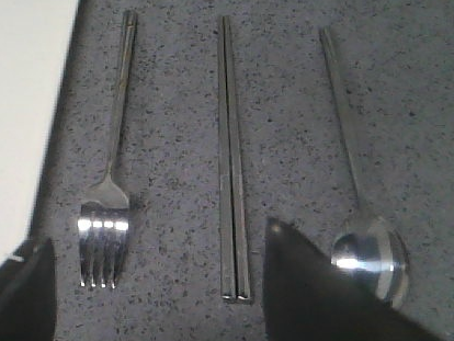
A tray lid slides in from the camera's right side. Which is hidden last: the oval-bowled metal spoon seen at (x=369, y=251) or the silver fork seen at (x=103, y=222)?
the silver fork

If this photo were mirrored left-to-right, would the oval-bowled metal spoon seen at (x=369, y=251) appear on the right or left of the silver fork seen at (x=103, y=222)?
left

